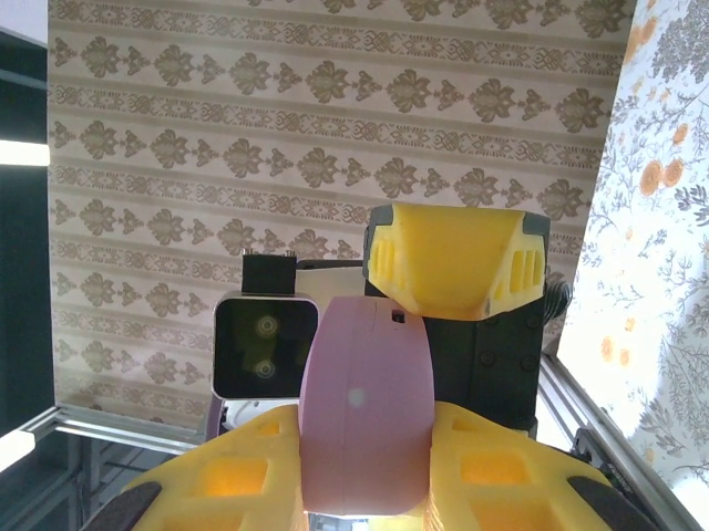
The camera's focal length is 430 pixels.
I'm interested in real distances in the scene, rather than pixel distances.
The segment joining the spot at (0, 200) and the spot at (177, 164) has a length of 105.1 inches.
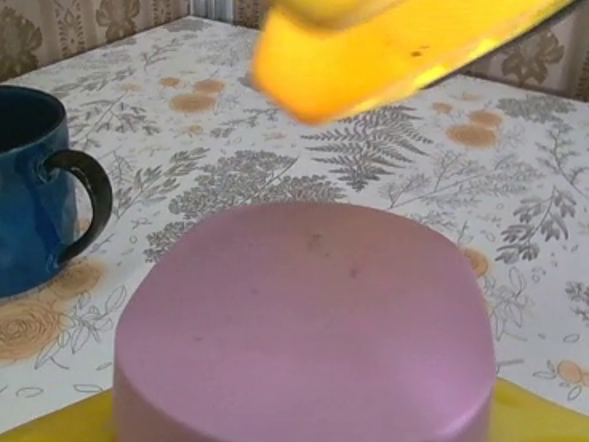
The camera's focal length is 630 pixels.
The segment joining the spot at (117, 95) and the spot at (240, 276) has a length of 20.3 inches.
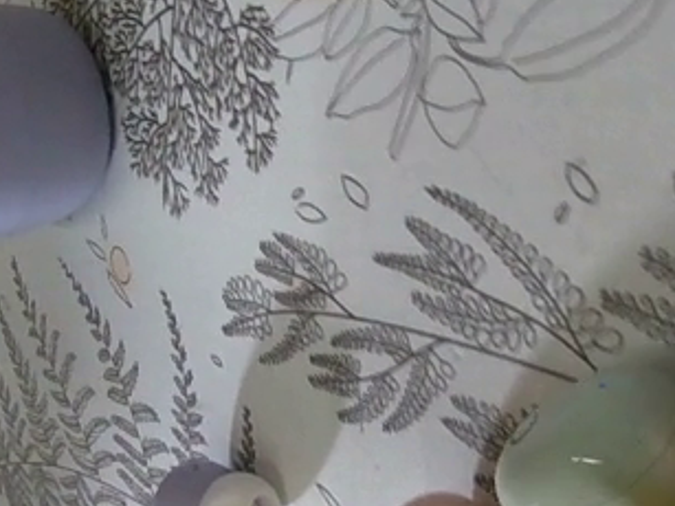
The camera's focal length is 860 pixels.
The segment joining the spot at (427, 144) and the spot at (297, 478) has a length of 2.4 inches.
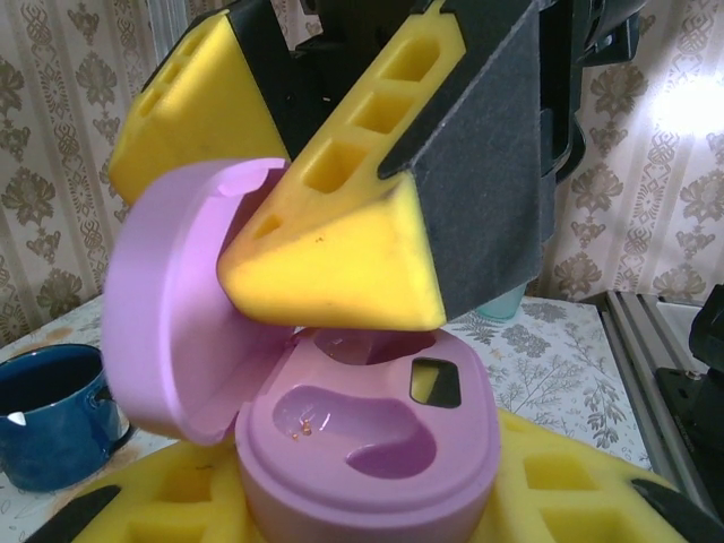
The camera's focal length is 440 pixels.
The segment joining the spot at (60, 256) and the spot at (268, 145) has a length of 23.3 inches.
